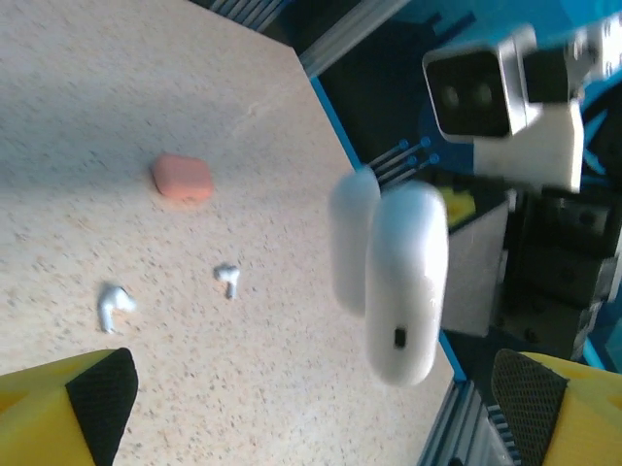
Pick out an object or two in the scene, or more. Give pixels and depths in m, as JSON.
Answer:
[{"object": "rounded salmon-pink case", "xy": [182, 179], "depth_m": 0.353}]

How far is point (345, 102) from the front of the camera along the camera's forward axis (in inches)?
31.42

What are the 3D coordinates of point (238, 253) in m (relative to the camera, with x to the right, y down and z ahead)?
(-0.076, 0.022, 0.397)

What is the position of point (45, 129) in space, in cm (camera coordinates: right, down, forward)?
(-20.8, -8.0, 29.2)

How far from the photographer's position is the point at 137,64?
0.402m

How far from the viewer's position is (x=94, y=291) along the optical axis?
0.884 ft

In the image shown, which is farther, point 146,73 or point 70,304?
point 146,73

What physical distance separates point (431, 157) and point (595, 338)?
41.4 cm

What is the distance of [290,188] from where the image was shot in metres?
0.528

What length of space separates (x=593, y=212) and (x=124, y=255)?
30.1 cm

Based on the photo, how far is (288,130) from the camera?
0.595 metres

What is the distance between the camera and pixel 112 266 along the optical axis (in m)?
0.287

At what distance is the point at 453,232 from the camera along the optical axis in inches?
5.44

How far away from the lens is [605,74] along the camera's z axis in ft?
0.495

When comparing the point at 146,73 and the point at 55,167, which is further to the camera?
the point at 146,73

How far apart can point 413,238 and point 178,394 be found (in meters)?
0.259

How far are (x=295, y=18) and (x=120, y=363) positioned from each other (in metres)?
0.722
